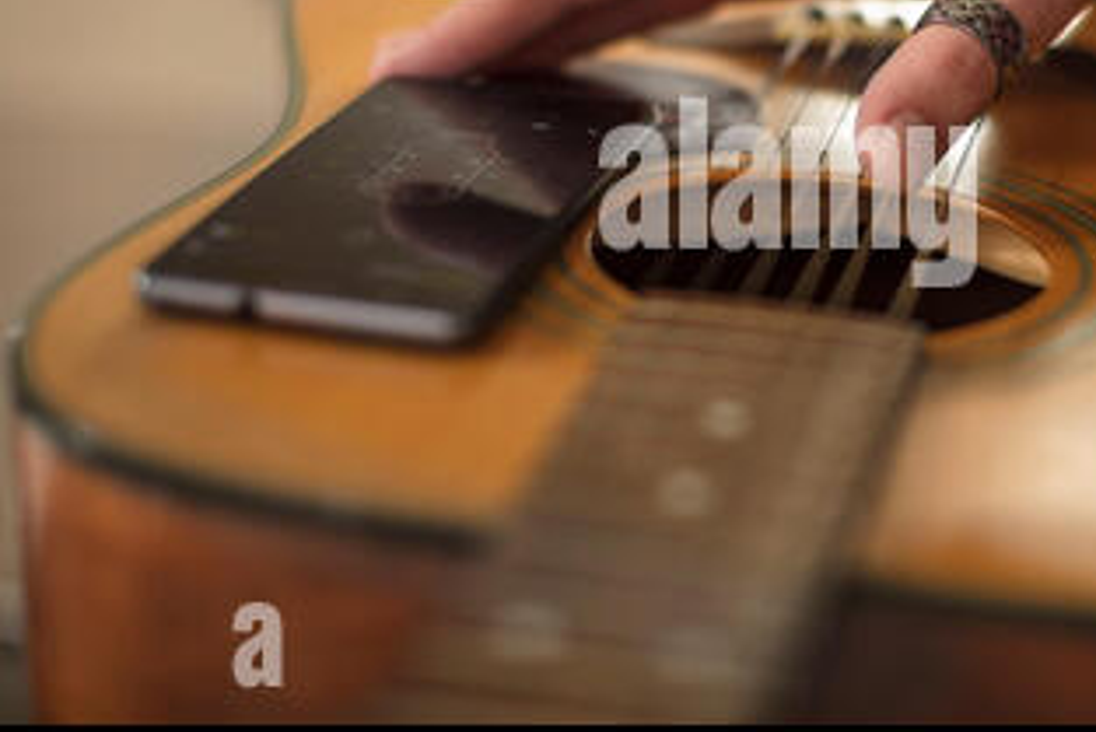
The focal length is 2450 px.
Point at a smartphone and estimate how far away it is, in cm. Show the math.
Location: (404, 211)
Edge pixels: (148, 302), (649, 117)
Size in the image = √((649 - 148)² + (302 - 117)²) = 534 px
True size ≈ 10.4 cm
Distance = focal length · true size / size in the image = 2450 · 10.4 / 534 = 47.7 cm
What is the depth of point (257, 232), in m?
0.465
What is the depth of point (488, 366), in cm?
43.7
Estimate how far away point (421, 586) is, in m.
0.397
